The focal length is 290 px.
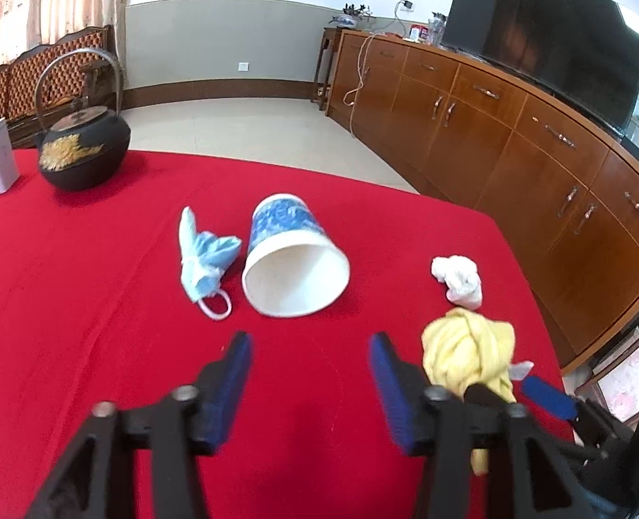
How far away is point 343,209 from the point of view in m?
0.33

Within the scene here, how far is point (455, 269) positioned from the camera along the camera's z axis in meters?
0.24

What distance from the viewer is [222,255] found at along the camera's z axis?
0.21 metres

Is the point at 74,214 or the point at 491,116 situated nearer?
the point at 74,214

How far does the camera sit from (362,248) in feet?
0.92

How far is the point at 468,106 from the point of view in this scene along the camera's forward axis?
3.234 ft

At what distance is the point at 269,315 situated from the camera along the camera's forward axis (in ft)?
0.68

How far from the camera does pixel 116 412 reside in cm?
6.0

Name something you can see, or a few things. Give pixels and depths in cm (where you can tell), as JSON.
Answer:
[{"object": "red bench", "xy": [61, 303]}, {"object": "crumpled blue face mask", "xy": [205, 259], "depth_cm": 20.0}, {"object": "paper cup", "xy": [294, 263], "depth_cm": 19.9}]

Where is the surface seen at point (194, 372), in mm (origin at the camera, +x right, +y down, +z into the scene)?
(-81, 74, 163)

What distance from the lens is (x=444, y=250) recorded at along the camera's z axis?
0.31 meters

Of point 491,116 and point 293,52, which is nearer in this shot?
point 491,116

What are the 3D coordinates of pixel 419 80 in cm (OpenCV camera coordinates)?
(52.2, -91.9, 118.7)

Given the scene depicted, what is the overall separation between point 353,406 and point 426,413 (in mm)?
110

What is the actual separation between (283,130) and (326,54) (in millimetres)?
1043

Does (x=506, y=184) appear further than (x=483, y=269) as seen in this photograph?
Yes

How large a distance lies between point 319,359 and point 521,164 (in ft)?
3.60

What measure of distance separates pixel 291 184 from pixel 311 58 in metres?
2.50
